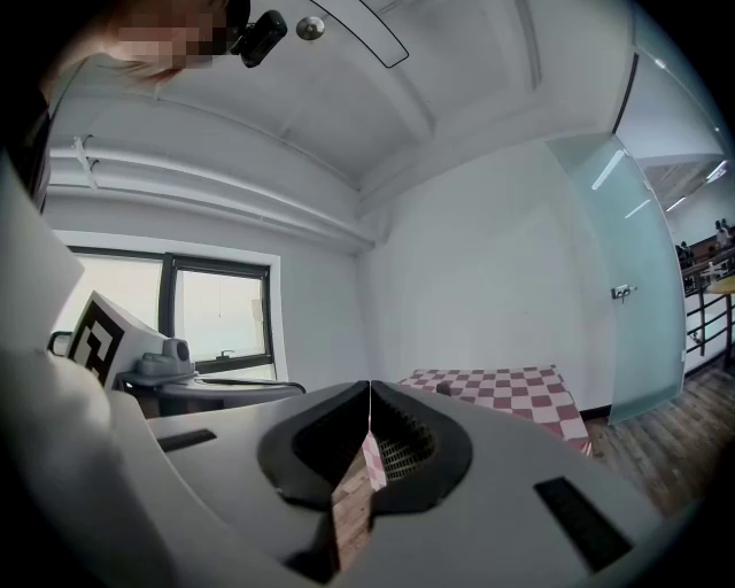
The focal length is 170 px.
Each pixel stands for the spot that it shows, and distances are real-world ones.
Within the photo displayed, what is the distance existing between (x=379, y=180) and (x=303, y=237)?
1384 mm

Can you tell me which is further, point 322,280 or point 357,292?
point 357,292

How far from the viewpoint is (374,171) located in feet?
7.271

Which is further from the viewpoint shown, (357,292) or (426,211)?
(357,292)

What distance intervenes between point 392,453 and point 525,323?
1.583 m

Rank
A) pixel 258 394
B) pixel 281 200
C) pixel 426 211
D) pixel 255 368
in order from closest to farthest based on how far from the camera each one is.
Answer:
pixel 258 394
pixel 281 200
pixel 255 368
pixel 426 211

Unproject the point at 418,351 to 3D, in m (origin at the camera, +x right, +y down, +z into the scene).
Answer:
(0.490, 0.578, 1.645)

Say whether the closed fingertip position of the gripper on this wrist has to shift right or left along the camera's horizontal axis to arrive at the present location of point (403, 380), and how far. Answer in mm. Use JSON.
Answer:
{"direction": "right", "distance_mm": 207}

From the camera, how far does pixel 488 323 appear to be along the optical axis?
1270 millimetres

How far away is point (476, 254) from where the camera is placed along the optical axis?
4.447 feet

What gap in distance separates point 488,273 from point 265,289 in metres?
2.012

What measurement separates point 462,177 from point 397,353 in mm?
1935

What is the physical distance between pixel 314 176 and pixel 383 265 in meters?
1.396

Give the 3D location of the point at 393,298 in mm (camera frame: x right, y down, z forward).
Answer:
(261, 44, 1864)

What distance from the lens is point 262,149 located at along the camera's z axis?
1334mm

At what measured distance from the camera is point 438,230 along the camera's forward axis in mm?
1574

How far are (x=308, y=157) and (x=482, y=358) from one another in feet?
9.557

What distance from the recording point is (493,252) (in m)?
1.262

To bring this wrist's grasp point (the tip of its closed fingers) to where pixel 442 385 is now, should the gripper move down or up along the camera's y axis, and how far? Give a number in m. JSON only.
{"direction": "down", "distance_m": 0.323}

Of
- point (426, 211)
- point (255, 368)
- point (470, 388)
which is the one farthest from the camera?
point (426, 211)

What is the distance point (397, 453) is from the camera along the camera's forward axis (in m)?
0.071

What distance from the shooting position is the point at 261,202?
3.480 ft

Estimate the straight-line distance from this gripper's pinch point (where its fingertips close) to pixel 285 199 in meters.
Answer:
1.400

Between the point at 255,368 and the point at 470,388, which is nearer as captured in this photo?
the point at 470,388

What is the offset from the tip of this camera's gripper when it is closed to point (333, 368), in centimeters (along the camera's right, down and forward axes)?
(-34.9, 68.9, 153.6)

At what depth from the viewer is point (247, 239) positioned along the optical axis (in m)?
1.241

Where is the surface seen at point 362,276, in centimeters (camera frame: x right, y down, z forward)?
(-8.7, -22.3, 216.3)
